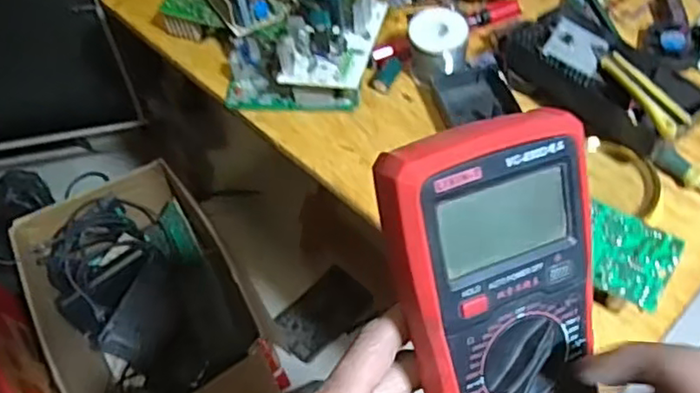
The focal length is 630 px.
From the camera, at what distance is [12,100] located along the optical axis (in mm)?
1157

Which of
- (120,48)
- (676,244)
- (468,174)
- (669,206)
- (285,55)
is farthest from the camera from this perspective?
(120,48)

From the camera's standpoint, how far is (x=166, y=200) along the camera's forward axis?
1102 mm

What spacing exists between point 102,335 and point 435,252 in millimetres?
779

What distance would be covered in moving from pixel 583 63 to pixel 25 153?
3.422ft

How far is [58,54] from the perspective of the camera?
1158 millimetres

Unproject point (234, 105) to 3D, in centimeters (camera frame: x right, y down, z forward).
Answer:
(-10.4, -8.3, 60.7)

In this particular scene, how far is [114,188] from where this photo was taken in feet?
3.370

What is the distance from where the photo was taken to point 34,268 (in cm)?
97.7

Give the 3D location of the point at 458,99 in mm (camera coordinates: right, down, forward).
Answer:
(99, -87, 567)

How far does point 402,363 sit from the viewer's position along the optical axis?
0.307 meters

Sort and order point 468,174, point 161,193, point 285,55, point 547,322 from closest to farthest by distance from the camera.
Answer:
point 468,174
point 547,322
point 285,55
point 161,193

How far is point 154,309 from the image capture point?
98.3 centimetres

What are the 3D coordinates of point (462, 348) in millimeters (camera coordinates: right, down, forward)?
(49, 66, 268)

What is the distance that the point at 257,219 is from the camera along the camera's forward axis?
46.47 inches

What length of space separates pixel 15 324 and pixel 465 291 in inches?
34.30

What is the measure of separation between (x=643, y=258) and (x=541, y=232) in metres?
0.209

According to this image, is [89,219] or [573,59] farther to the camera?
[89,219]

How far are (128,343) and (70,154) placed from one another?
495mm

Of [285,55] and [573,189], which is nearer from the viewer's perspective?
[573,189]

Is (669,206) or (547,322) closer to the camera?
(547,322)

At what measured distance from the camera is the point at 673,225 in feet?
1.590

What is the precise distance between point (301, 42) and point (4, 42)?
75.9 centimetres
